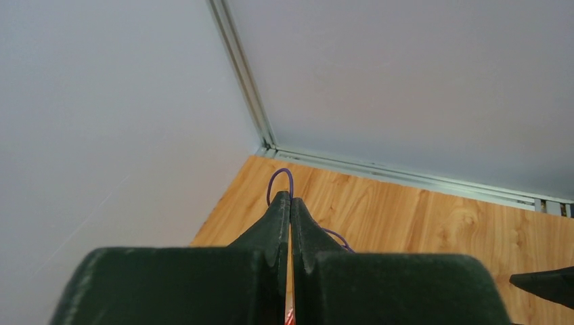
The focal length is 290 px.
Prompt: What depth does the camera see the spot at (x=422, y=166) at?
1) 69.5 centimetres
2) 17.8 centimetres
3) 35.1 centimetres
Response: 1) 69.5 centimetres

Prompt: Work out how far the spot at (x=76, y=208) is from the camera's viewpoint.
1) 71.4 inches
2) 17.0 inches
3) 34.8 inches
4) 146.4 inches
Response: 2) 17.0 inches

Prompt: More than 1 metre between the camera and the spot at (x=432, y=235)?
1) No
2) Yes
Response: 1) No

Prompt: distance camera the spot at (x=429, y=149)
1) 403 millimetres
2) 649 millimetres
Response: 2) 649 millimetres

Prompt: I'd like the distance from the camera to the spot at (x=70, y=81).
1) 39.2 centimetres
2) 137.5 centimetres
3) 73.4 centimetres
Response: 1) 39.2 centimetres

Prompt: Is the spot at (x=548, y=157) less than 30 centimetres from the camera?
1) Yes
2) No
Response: 2) No

